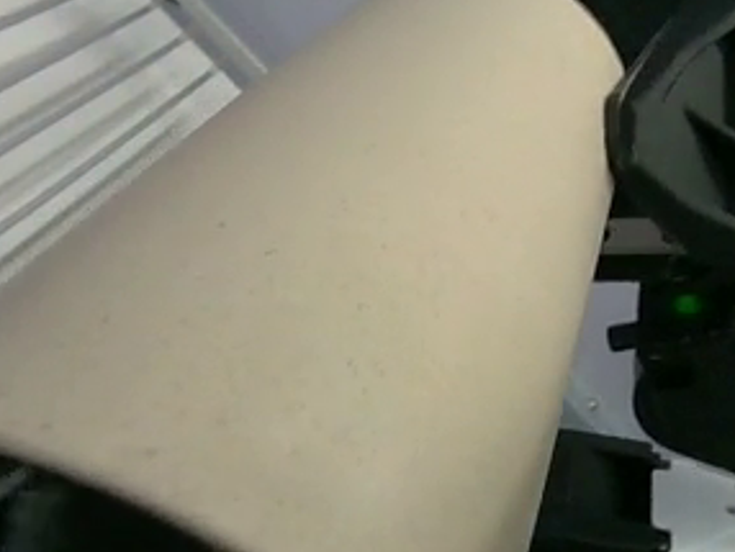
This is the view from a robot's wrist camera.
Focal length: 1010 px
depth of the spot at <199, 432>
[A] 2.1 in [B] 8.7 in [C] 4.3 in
C
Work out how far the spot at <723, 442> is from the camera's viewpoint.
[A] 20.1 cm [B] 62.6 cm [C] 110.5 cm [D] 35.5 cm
D
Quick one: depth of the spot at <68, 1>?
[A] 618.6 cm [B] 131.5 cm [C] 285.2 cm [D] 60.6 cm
D
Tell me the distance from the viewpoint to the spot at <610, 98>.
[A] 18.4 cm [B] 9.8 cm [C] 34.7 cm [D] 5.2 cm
A
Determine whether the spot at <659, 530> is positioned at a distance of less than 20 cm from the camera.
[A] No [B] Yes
A
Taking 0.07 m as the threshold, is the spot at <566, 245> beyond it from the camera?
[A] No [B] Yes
B
